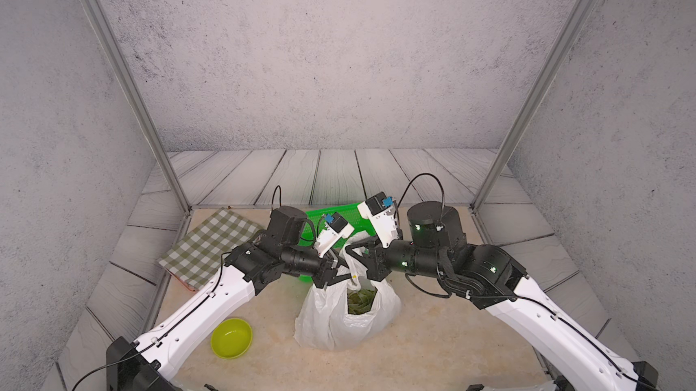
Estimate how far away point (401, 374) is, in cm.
82.8
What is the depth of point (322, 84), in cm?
91.3
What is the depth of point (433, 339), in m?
0.889
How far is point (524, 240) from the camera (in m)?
1.004
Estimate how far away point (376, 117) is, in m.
0.989
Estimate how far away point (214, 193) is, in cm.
123.0
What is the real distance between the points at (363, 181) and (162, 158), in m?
0.728
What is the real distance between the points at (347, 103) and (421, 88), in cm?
22.3
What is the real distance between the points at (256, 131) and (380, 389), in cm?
86.1
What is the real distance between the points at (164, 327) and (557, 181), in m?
1.027
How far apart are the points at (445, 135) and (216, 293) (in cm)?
91.8
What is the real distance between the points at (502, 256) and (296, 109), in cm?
75.3
